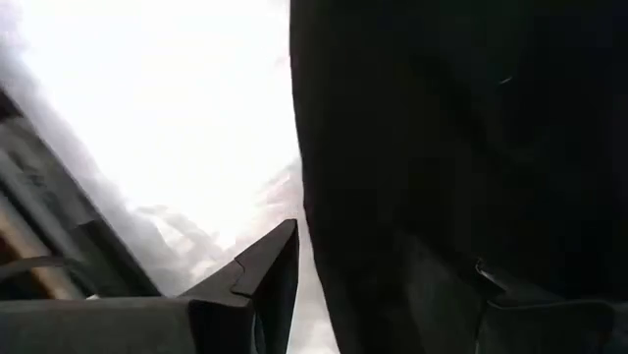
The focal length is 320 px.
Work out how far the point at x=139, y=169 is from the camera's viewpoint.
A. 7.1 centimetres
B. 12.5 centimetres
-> B.
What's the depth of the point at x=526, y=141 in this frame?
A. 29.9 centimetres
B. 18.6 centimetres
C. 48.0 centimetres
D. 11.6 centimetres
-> D.
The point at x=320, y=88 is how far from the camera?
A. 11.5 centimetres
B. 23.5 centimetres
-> A.
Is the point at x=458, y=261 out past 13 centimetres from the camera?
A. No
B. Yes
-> A.
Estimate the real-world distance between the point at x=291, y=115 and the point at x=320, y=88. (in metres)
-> 0.014 metres
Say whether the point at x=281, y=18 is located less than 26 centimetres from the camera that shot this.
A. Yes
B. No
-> A.
